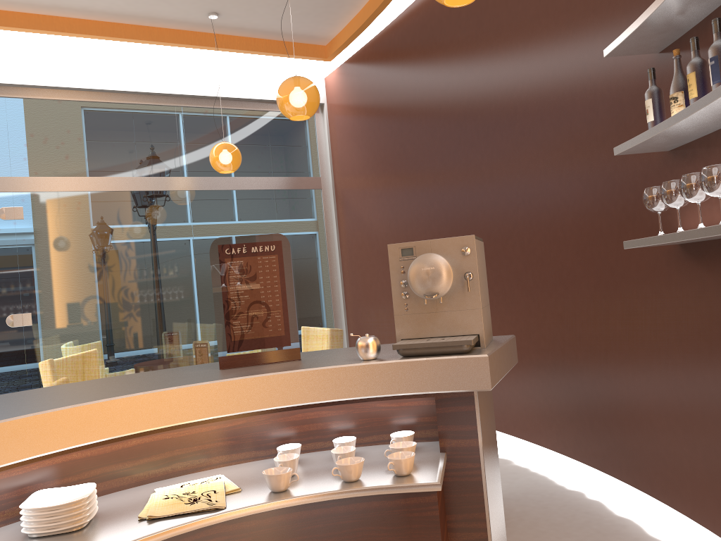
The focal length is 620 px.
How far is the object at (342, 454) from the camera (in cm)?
173.7
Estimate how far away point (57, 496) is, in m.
1.468
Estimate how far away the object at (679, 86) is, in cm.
247.1
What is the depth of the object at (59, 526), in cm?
147.6
